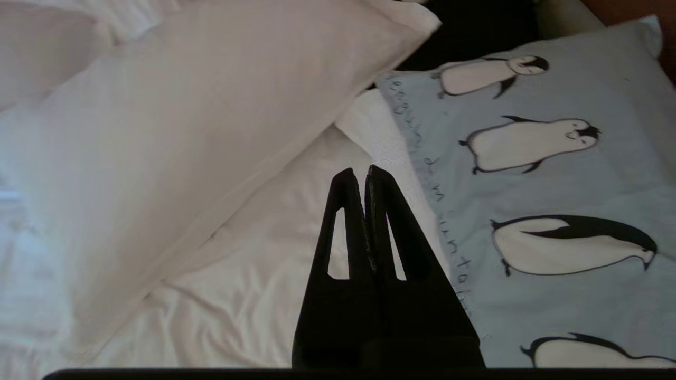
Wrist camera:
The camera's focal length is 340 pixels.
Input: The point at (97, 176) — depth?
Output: Maybe 49.1 cm.
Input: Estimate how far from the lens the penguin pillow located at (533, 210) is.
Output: It's 33.6 cm away.
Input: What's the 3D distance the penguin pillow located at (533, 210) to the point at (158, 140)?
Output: Approximately 49.6 cm.
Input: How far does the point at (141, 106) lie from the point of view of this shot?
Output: Somewhere near 51.4 cm.
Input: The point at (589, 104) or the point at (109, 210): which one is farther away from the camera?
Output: Farther: the point at (109, 210)
